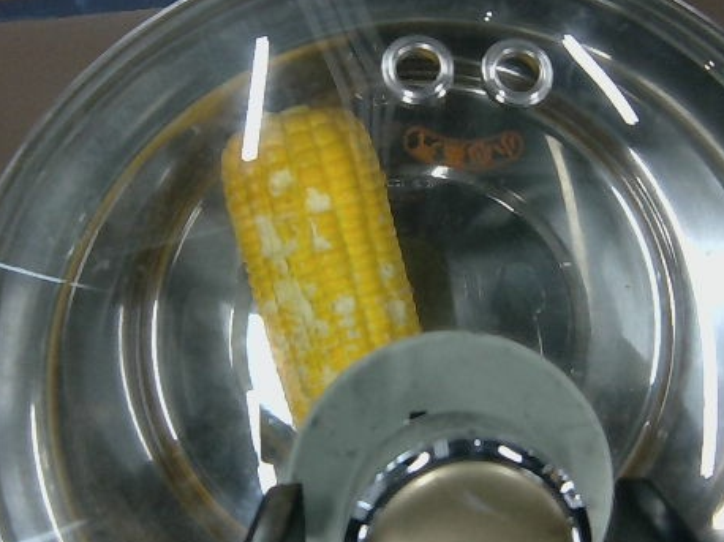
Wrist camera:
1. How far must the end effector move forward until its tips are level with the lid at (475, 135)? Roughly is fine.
about 10 cm
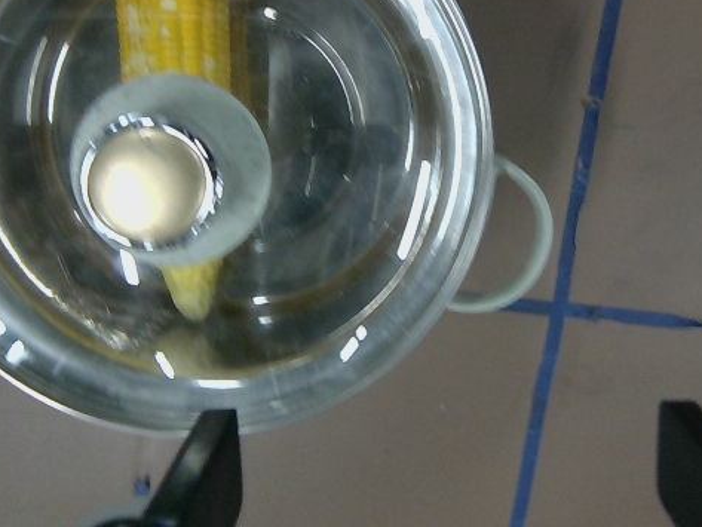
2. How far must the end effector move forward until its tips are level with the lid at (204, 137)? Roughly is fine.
about 7 cm
